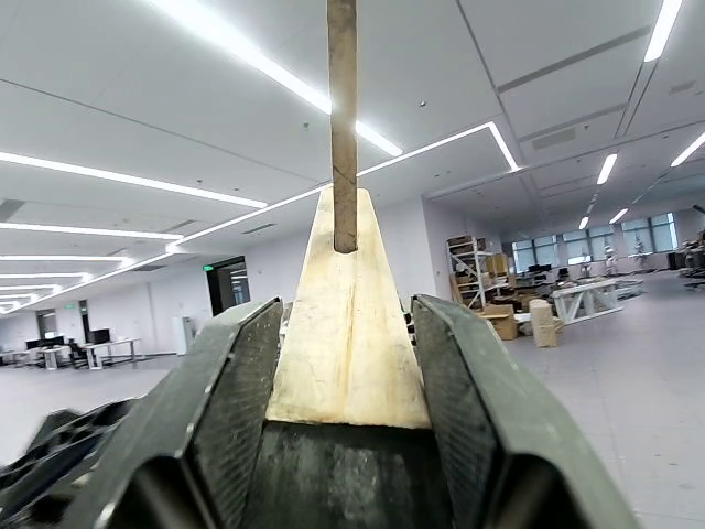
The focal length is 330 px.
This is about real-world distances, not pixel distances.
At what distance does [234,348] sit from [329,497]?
1.49 inches

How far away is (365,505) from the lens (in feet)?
0.23

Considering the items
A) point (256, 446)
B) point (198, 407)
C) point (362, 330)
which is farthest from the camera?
point (362, 330)

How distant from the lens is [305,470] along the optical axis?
75 mm

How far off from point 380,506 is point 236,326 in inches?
1.91

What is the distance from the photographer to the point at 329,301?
11.5 centimetres

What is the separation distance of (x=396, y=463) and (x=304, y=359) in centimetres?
3.6

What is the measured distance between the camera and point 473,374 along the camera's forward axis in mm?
59

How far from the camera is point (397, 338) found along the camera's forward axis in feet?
0.33

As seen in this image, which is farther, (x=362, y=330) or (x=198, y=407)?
(x=362, y=330)

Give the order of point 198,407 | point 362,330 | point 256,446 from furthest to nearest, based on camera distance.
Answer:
1. point 362,330
2. point 256,446
3. point 198,407

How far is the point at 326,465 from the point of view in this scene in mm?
76

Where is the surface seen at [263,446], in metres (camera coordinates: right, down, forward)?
(-0.020, 0.038, 0.079)

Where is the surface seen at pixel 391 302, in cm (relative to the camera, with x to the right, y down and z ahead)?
(1.5, 0.6, 11.5)

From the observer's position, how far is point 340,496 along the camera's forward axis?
0.235ft

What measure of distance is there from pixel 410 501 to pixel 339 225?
9.6 cm

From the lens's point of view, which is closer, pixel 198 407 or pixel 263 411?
pixel 198 407

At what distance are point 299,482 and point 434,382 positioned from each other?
0.04 metres

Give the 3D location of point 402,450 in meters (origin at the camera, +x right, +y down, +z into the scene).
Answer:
(0.012, 0.037, 0.076)

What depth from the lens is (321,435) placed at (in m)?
0.08

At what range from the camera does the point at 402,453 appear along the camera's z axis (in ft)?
0.25

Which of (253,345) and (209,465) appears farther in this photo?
(253,345)
